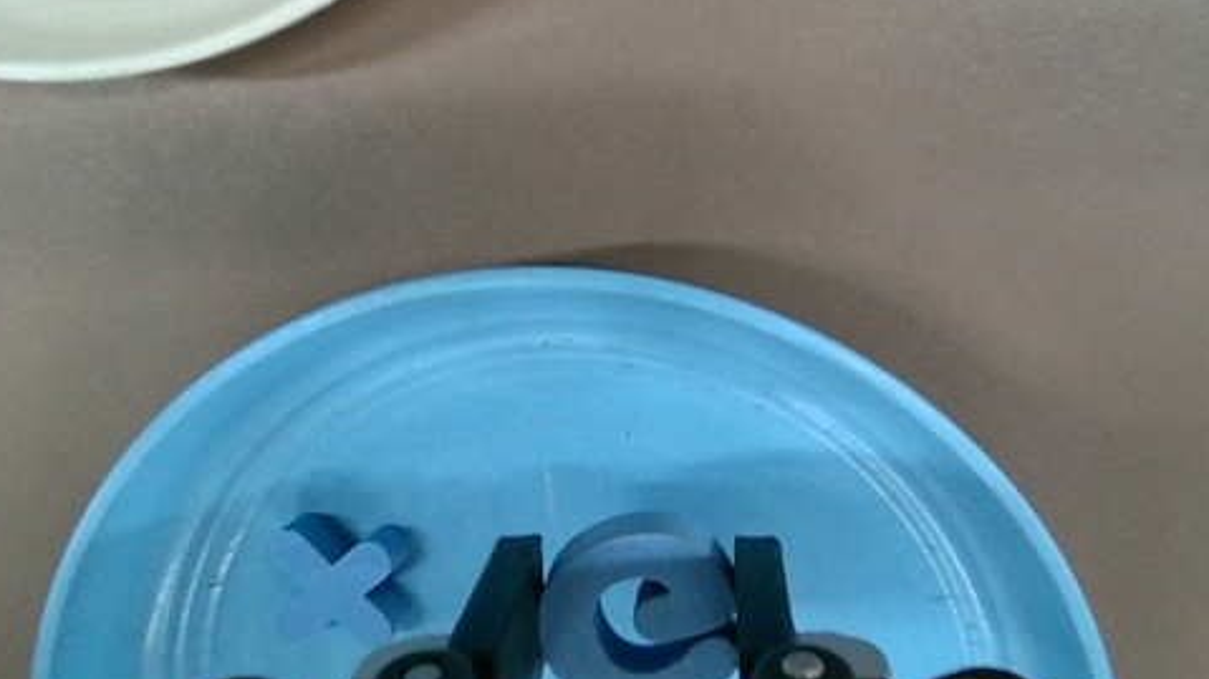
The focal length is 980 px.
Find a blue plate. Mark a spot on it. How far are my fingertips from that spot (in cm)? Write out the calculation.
Where the fingertips would meet: pixel (635, 589), depth ≈ 16.4 cm
Blue plate: pixel (468, 407), depth ≈ 18.5 cm
Forward = object depth − fingertip depth = 18.5 − 16.4 = 2.1 cm
Right of the fingertips ≈ -3.3 cm
Down from the fingertips ≈ -2.7 cm
Total distance = √(forward² + right² + down²) = √(2.1² + (-3.3)² + (-2.7)²) = 4.8 cm
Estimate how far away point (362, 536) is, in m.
0.192
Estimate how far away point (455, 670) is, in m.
0.116
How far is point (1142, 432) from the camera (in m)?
0.184
